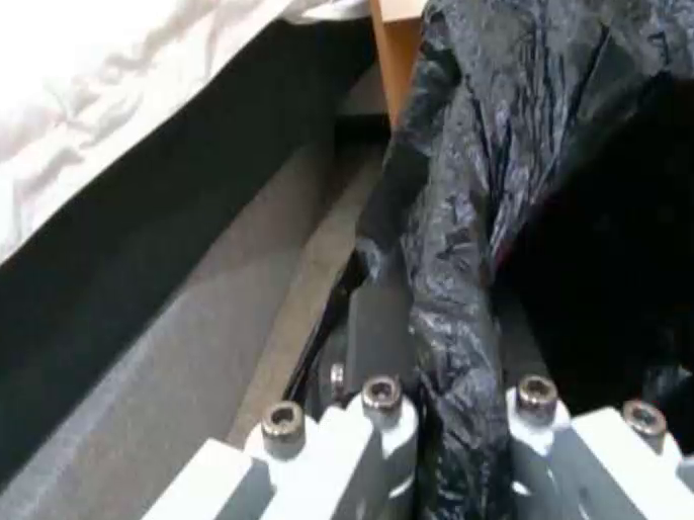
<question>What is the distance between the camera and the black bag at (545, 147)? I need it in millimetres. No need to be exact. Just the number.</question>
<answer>114</answer>
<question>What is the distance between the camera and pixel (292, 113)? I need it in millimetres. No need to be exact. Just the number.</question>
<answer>635</answer>
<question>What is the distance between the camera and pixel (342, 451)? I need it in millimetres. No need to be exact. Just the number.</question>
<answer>80</answer>
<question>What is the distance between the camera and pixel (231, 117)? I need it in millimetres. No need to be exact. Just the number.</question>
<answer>529</answer>
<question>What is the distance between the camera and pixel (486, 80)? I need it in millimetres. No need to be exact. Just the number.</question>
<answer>117</answer>
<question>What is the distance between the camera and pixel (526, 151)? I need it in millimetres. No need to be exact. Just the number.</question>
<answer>114</answer>
